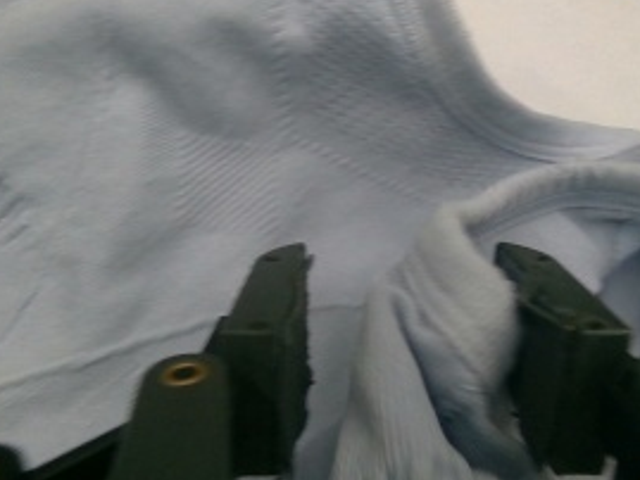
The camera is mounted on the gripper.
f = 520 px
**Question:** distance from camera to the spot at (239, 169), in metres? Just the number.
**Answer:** 0.174

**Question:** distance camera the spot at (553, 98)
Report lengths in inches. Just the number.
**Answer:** 8.7

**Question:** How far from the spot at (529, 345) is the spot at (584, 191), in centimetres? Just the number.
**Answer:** 8.1

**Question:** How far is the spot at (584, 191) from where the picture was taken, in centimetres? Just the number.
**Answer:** 14.5

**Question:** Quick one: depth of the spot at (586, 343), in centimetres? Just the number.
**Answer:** 7.0

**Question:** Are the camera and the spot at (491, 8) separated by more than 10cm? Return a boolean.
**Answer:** true

